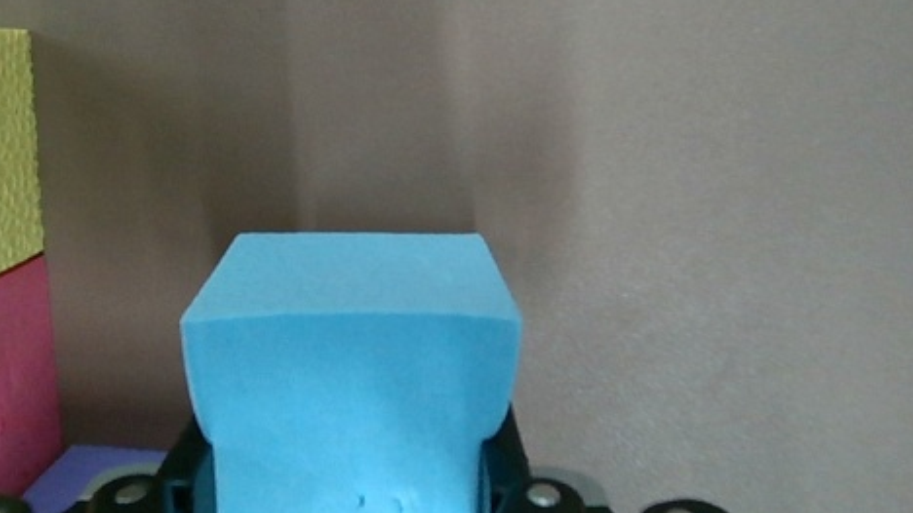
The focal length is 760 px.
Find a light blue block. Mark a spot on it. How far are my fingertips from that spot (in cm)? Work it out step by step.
Where the fingertips would meet: at (356, 458), depth ≈ 16.4 cm
Light blue block: at (352, 359), depth ≈ 12.8 cm
Forward = object depth - fingertip depth = 12.8 - 16.4 = -3.6 cm
Right of the fingertips ≈ 0.2 cm
Down from the fingertips ≈ -3.0 cm
Total distance = sqrt(forward^2 + right^2 + down^2) = sqrt((-3.6)^2 + 0.2^2 + (-3.0)^2) = 4.7 cm
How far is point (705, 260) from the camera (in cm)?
18.5
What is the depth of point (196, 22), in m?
0.189
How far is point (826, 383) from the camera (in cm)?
18.7
